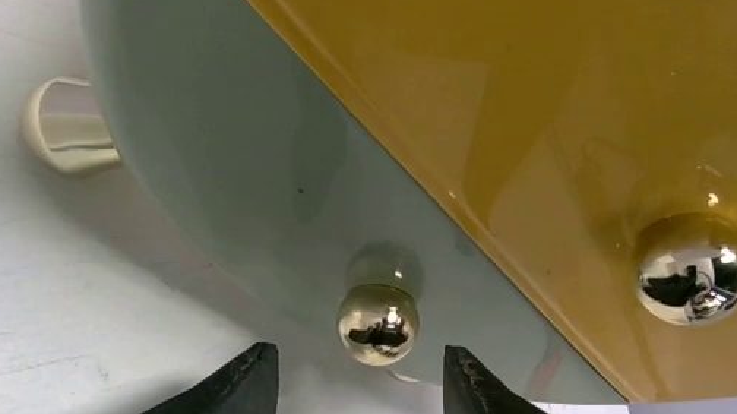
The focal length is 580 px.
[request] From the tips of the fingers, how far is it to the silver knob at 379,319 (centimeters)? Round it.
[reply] about 1 cm
